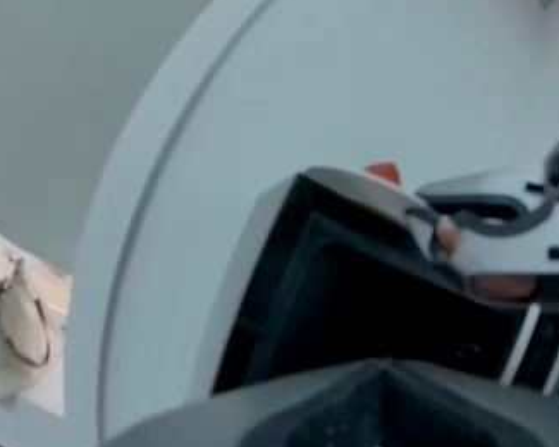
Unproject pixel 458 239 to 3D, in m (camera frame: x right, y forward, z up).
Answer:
(0.079, 0.097, -0.007)

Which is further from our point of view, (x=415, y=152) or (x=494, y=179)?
(x=415, y=152)

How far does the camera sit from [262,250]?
181 mm

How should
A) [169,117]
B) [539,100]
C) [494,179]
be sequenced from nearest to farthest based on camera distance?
[494,179] < [169,117] < [539,100]

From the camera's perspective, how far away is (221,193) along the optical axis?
54.4cm

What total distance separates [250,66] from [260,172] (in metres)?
0.238

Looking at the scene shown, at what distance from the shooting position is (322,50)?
1.814 ft

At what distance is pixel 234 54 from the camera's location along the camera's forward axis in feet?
1.777

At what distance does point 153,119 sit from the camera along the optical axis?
0.519m

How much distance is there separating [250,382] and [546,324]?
0.360 m

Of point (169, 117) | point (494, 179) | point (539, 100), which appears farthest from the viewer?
point (539, 100)

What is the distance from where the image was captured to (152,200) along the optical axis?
1.770 feet

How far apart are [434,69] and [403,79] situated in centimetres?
12.5

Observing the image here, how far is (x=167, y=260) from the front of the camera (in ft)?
1.768

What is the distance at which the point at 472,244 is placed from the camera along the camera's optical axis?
0.296 feet

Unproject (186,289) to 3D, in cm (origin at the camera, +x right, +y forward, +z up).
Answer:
(-19.1, 53.9, -12.9)

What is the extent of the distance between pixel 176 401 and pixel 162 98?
626mm

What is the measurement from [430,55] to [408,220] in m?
0.699

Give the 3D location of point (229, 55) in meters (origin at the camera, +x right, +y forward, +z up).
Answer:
(-0.128, 0.541, 0.358)

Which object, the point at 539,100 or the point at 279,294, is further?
the point at 539,100

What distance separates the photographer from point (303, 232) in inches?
7.22

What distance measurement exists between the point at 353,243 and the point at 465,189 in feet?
0.302

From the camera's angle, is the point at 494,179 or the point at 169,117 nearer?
the point at 494,179
